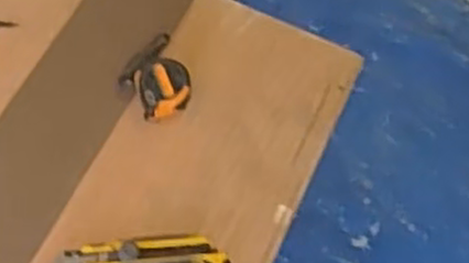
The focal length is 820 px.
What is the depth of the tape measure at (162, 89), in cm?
91.0
